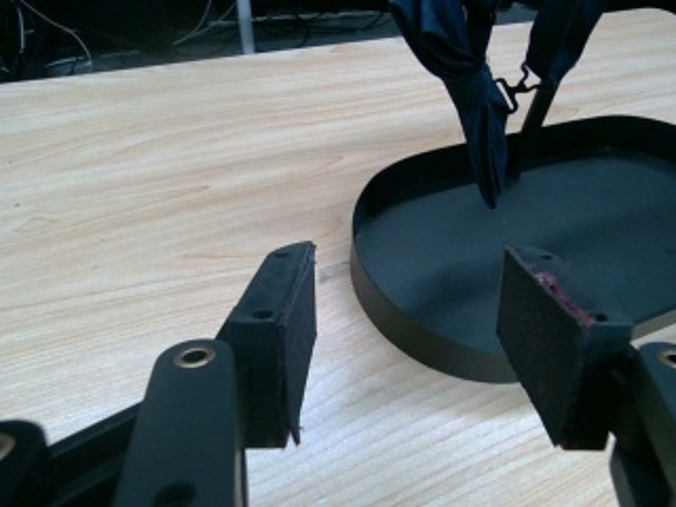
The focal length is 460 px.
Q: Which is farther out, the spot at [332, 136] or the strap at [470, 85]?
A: the spot at [332, 136]
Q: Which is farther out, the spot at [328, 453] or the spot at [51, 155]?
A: the spot at [51, 155]
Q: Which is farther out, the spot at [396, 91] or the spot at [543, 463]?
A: the spot at [396, 91]
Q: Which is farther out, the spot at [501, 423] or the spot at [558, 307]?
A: the spot at [501, 423]
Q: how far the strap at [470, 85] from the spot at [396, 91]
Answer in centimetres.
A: 23.7cm
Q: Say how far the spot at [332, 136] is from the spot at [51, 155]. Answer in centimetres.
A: 19.8cm
